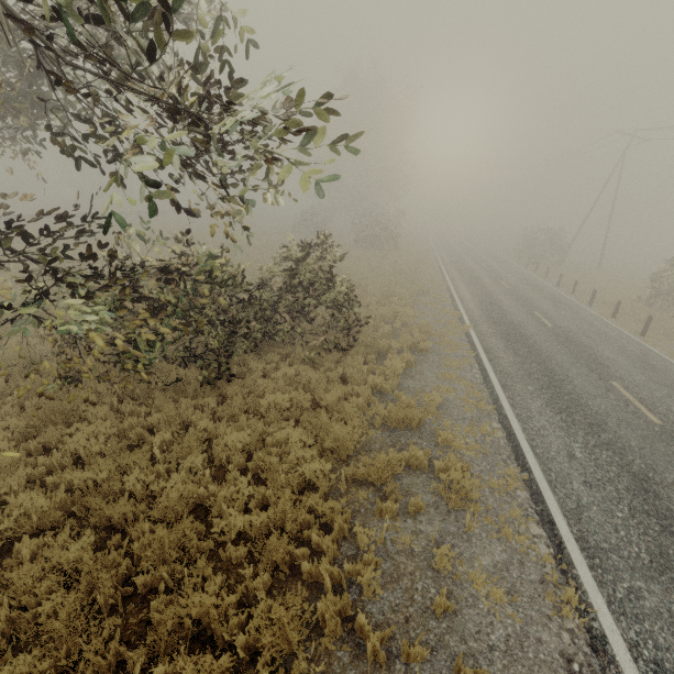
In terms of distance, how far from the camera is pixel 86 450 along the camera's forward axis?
20.4 feet

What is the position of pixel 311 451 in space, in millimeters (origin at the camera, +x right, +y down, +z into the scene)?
(-475, 2115, 6529)

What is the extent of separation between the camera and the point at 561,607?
15.6 feet

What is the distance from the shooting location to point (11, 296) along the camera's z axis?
4622 mm

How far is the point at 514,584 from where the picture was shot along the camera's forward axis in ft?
16.4

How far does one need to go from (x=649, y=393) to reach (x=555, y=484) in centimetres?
632

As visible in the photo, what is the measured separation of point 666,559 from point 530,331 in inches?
413

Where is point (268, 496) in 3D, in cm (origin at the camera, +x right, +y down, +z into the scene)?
(-117, 271, 599)

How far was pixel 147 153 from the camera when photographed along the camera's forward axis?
4.62m

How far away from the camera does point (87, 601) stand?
4.41m

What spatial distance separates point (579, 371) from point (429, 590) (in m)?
9.58

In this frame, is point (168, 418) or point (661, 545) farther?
point (168, 418)

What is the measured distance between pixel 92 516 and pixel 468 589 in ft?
19.0

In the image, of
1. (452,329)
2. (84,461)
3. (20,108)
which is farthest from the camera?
(452,329)

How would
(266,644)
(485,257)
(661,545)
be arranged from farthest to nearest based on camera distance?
(485,257) → (661,545) → (266,644)

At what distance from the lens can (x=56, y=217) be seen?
17.8ft

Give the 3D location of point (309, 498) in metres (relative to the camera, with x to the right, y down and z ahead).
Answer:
(-0.47, 2.74, 5.99)

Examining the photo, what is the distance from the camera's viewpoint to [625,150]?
31038 millimetres

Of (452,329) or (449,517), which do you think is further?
(452,329)

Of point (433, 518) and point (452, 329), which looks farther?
point (452, 329)

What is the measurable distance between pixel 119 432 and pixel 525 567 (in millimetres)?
7590

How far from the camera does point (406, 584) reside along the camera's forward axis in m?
4.87

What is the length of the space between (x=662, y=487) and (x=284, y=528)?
7.10 m
